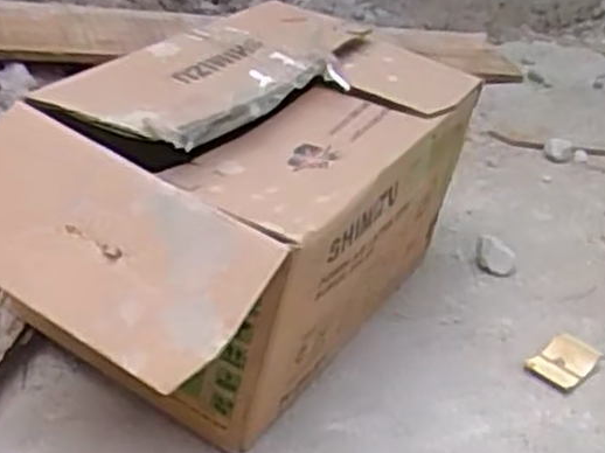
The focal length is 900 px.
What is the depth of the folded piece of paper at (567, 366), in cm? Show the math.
Edges: (524, 367), (601, 354)
True size ≈ 8.3 cm
Apparent size = sqrt((601 - 524)^2 + (367 - 354)^2) = 78 px
Depth = focal length * true size / apparent size = 900 * 8.3 / 78 = 95.8 cm
